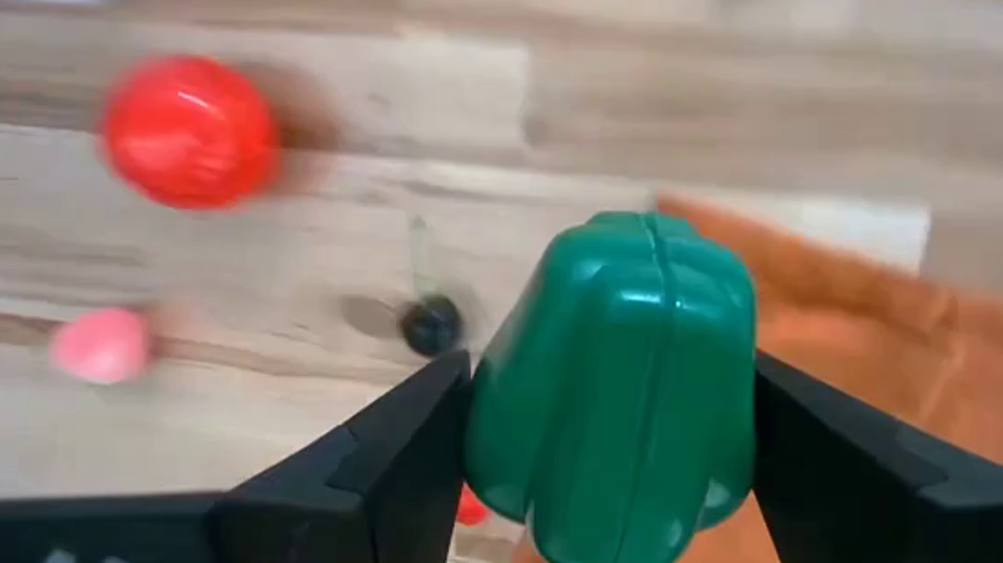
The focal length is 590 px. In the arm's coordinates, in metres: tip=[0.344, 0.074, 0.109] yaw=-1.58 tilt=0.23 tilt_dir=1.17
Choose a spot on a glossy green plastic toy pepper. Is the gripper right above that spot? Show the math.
Glossy green plastic toy pepper: pixel (615, 391)
Spot straight below the gripper: (610, 373)
Error right in the picture ~ 0.004 m
Error up in the picture ~ 0.010 m (measured in the arm's xy plane; from this camera angle, the point appears below the landing spot)
Picture right, in the arm's axes = (cos(yaw), sin(yaw)) = (cos(-1.58), sin(-1.58)) = (-0.009, -1.000)
Picture up, in the arm's axes = (-sin(yaw), cos(yaw)) = (1.000, -0.009)
Move = error right * picture right + error up * picture up = 0.004 * (-0.009, -1.000) + 0.010 * (1.000, -0.009) = (0.010, -0.004) m
Target = tip + move = (0.344, 0.074) + (0.010, -0.004) = (0.354, 0.070) m
Length of the move = sqrt(0.010**2 + (-0.004)**2) = 0.011 m
Lined up (within 0.02 m)? 0.011 < 0.02, so yes
